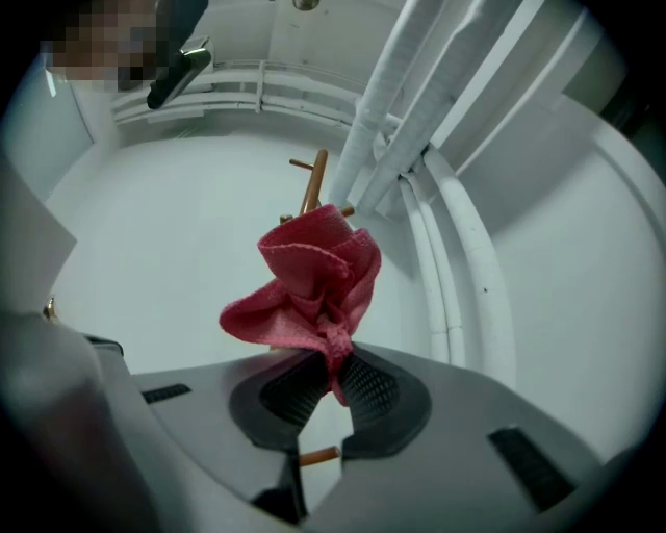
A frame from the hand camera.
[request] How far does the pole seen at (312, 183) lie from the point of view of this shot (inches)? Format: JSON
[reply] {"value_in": 13.6}
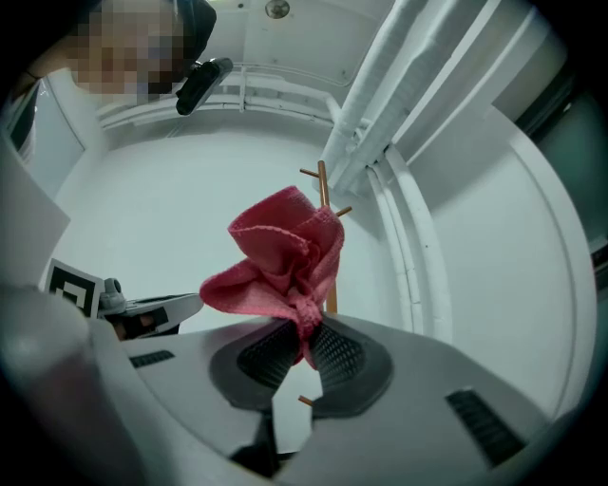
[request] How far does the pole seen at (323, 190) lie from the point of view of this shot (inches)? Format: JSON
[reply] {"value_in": 20.7}
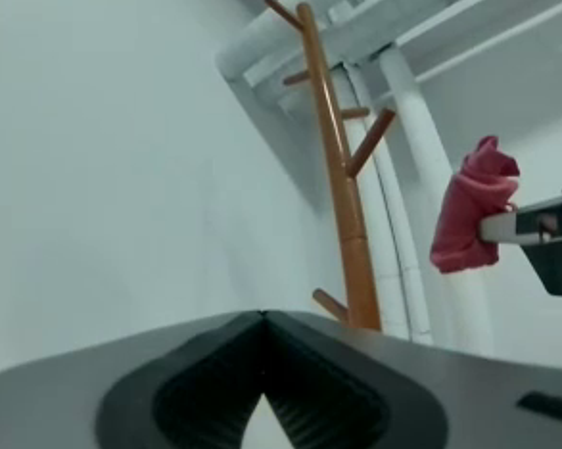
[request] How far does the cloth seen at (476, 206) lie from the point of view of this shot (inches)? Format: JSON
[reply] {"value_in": 10.2}
